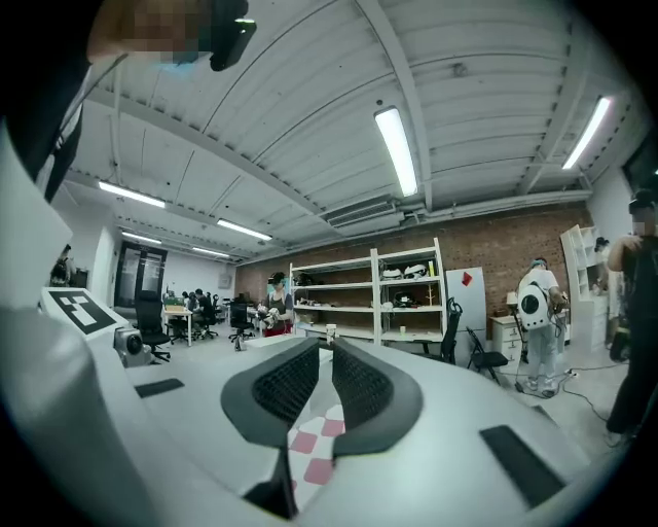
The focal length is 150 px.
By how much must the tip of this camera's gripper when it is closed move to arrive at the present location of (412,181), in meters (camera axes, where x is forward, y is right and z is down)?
(1.452, 0.974, -0.970)

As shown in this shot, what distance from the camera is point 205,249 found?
414.0cm

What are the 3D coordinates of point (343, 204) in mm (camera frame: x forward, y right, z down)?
(2696, 262, -1018)

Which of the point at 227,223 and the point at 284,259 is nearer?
the point at 227,223

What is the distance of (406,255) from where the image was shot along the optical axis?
2.281 m

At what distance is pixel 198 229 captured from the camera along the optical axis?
10.877 feet

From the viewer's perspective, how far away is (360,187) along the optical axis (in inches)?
91.07

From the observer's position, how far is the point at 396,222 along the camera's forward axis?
2709mm

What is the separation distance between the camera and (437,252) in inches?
74.72

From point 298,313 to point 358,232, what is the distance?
2277mm

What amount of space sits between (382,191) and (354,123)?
1.234 meters

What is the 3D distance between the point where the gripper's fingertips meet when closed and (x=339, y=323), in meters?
3.351

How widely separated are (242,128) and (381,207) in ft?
7.418

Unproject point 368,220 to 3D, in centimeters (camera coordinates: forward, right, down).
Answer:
(271.0, 70.9, -72.2)

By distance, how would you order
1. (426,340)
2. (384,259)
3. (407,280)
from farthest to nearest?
(384,259) → (407,280) → (426,340)

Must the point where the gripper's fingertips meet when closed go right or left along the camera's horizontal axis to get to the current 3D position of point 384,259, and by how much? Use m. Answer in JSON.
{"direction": "right", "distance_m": 0.930}

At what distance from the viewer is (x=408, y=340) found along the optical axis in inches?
73.15

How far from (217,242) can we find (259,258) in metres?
1.531

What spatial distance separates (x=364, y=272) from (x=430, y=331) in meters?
1.628

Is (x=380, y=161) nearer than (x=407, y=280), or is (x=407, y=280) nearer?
(x=380, y=161)

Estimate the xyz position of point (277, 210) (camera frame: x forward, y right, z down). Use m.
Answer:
(2.858, -1.021, -0.979)

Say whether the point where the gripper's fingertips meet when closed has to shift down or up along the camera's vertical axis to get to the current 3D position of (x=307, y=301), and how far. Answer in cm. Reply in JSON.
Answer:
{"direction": "down", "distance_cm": 85.8}

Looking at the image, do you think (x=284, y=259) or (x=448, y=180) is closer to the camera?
(x=448, y=180)

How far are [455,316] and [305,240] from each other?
12.459 feet

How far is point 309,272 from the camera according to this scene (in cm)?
364.1

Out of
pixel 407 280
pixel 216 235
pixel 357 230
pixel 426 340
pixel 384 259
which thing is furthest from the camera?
pixel 216 235

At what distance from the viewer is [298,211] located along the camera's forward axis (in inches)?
115.53
